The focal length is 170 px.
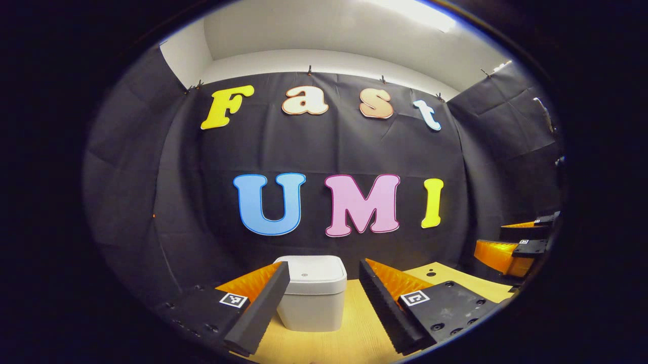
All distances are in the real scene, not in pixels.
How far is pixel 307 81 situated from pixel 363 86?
0.324 metres

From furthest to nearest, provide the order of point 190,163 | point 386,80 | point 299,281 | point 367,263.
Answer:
point 386,80
point 190,163
point 299,281
point 367,263

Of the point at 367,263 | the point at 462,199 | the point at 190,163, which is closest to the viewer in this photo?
the point at 367,263

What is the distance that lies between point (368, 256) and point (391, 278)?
72.6cm

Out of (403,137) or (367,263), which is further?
(403,137)

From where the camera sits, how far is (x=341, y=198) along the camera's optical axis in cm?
69.9

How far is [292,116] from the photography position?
710 millimetres

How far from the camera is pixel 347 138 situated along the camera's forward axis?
2.340 feet

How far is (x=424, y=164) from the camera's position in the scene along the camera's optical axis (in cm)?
73.5

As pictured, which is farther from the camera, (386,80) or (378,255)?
(386,80)

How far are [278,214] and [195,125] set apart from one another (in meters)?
0.774

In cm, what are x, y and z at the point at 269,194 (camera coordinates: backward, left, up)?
(-68.8, 24.3, -4.2)

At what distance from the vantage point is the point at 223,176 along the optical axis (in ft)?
2.177

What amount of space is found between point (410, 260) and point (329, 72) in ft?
4.579

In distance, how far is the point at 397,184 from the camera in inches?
27.83

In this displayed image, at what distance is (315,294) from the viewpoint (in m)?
0.308

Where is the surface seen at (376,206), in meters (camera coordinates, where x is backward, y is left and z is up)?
(-0.706, -0.240, -0.101)

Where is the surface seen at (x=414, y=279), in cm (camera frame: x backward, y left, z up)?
(-8.5, -6.6, -7.7)

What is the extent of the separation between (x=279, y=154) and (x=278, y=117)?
0.225 metres

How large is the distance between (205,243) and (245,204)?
391 mm

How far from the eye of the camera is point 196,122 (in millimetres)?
649

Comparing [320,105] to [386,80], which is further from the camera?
[386,80]

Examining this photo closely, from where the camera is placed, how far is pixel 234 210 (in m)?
0.674
